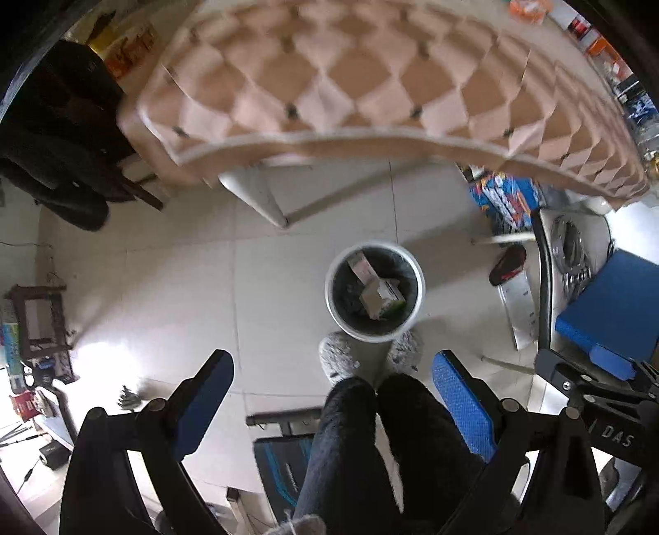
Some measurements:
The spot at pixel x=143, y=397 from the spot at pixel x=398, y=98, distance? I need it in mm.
~1347 mm

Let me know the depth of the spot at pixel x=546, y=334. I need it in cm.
Somewhere near 45.5 cm.

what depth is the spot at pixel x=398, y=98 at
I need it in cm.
Estimated at 18.2 cm.

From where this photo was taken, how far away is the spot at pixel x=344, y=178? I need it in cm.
88.3 cm from the camera.

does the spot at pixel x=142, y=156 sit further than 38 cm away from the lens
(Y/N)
N

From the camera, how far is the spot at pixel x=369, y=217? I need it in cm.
About 87.8 cm.

